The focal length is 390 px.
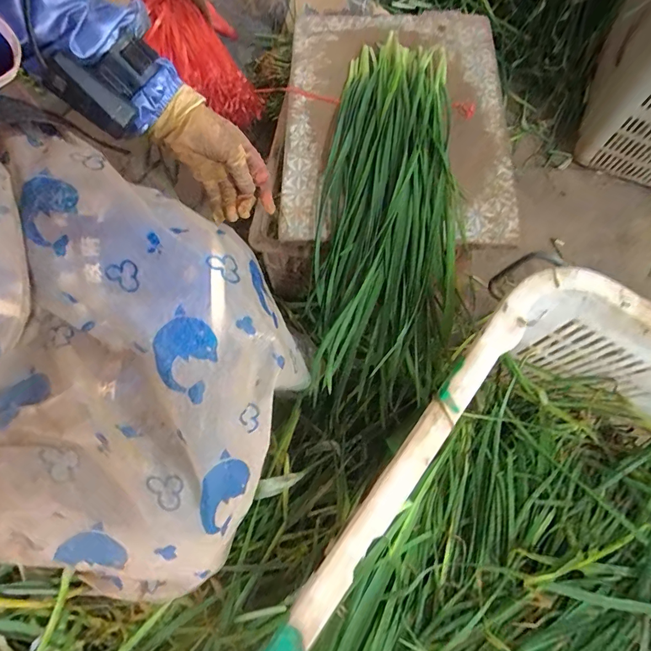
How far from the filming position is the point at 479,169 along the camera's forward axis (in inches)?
22.46

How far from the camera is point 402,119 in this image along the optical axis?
1.708 feet

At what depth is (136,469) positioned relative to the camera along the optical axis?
27.2 cm

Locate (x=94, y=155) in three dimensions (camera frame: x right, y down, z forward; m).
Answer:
(-0.190, -0.140, 0.324)

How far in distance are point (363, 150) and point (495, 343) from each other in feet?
1.023

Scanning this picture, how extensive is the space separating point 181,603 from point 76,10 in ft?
1.854

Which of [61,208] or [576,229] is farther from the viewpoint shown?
[576,229]

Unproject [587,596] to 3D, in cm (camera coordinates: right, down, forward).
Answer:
(27.6, 28.6, 41.6)

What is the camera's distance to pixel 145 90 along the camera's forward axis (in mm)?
369

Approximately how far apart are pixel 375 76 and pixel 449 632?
0.711 m

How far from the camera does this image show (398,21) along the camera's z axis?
622 millimetres

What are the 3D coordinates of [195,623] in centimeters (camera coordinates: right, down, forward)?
(-13.6, 31.3, 41.4)

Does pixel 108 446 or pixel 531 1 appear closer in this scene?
pixel 108 446

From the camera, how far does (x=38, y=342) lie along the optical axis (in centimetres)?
31.1

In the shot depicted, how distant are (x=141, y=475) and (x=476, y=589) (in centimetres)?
41.3

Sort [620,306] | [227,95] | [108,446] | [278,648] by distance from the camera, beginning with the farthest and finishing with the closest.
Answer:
[227,95]
[620,306]
[278,648]
[108,446]

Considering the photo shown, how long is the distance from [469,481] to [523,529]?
78mm

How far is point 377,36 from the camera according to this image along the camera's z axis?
2.016 ft

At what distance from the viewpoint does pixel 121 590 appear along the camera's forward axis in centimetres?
33.3

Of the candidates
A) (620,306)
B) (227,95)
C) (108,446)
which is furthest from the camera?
(227,95)

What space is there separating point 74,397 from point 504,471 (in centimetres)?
48.7

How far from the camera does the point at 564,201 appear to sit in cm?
80.9
